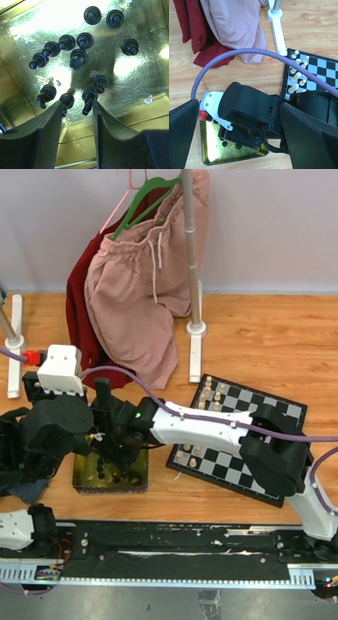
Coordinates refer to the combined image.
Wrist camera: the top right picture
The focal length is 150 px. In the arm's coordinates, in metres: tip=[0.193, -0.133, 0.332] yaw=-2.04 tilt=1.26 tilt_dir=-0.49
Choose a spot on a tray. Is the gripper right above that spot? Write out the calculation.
Tray: at (211, 147)
Where the gripper would land: (236, 114)
Offset right in the image ~ -0.055 m
Offset up in the image ~ -0.042 m
Image right, in the arm's axes = (cos(yaw), sin(yaw)) = (cos(-2.04), sin(-2.04)) = (-0.452, -0.892)
Image up, in the arm's axes = (-sin(yaw), cos(yaw)) = (0.892, -0.452)
Move = offset right * image right + offset up * image up = -0.055 * (-0.452, -0.892) + (-0.042) * (0.892, -0.452) = (-0.013, 0.068) m
New position = tip + move = (0.193, -0.133) + (-0.013, 0.068) = (0.180, -0.065) m
Length of the move = sqrt((-0.013)**2 + 0.068**2) = 0.069 m
Lined up (within 0.02 m)? 0.069 >= 0.02, so no
